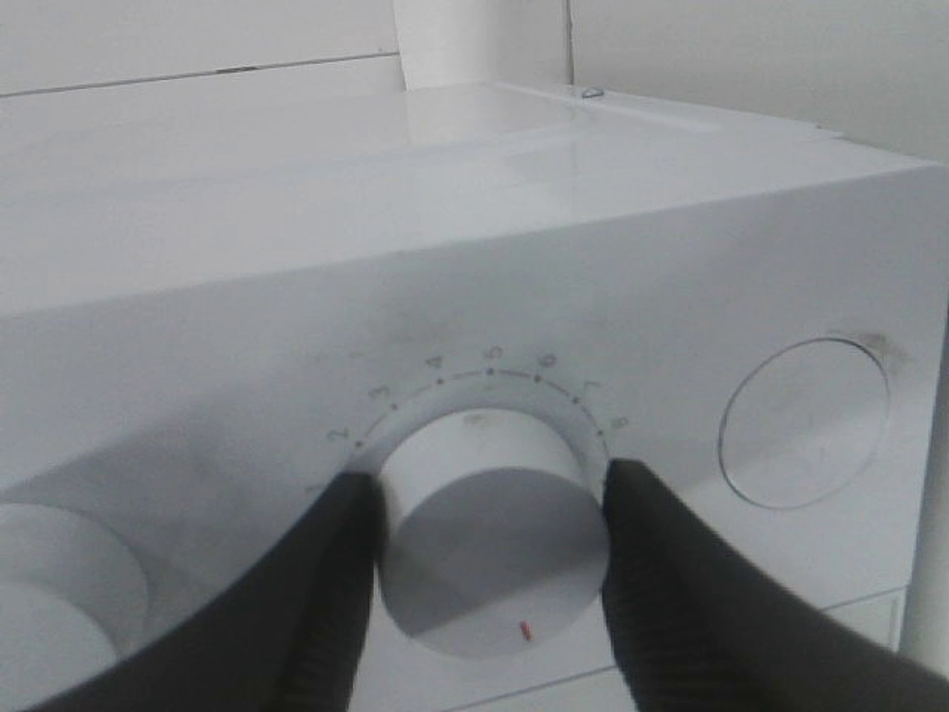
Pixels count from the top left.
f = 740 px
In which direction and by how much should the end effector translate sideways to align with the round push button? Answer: 56 mm to the right.
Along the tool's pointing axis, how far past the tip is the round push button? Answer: About 27 mm.
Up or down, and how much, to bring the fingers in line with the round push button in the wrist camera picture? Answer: 12 mm up.
